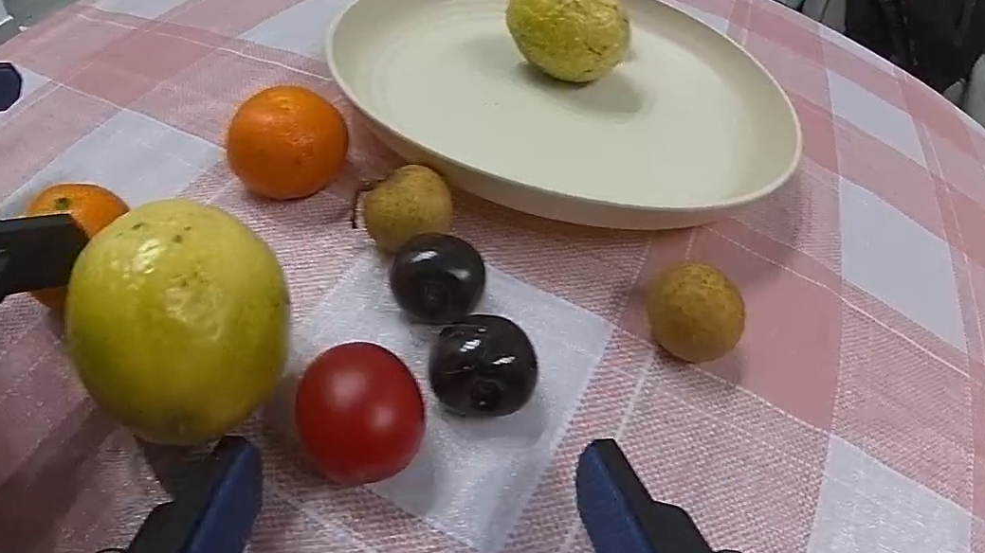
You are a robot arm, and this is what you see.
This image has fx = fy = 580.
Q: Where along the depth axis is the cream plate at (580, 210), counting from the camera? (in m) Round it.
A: 0.16 m
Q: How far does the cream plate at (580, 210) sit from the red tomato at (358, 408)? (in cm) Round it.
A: 9 cm
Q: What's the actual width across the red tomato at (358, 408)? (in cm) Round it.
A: 3 cm
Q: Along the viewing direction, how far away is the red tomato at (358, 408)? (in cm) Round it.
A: 11 cm
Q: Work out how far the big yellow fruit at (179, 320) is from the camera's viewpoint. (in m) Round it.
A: 0.10 m
